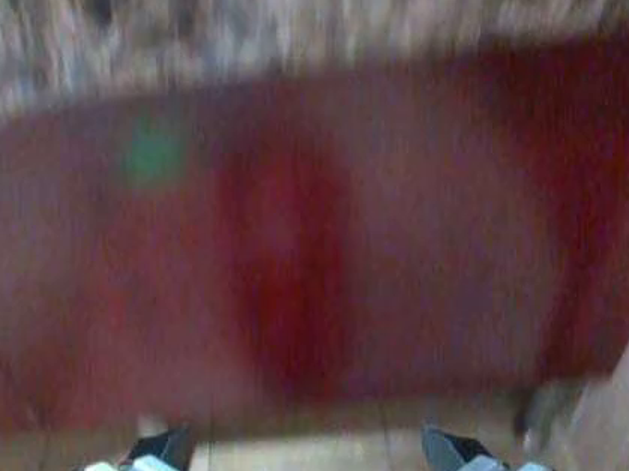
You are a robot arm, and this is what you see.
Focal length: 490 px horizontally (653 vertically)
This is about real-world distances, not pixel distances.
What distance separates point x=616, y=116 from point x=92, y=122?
48.4 centimetres
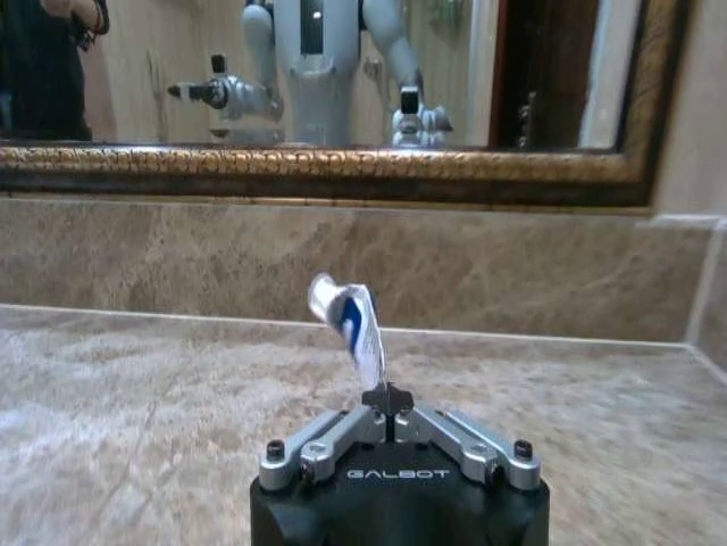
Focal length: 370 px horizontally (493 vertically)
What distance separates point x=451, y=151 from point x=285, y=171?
19.9 centimetres
